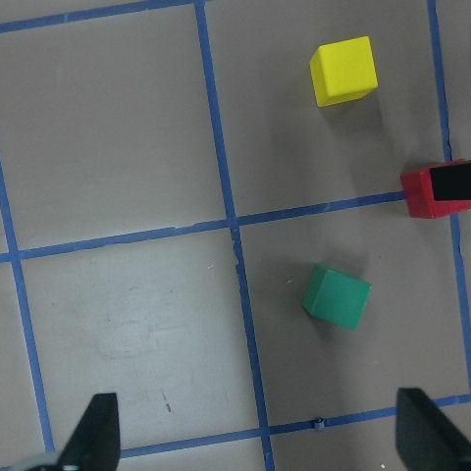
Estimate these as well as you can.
the red block at column 424, row 206 vertical displacement from fingertip boresight, wrist camera: Up by 2 inches
required lateral move for the red block at column 424, row 206: Right
end effector tip to the green cube at column 337, row 296 distance: 12 inches
remaining stroke from the fingertips to the red block at column 424, row 206: 12 inches
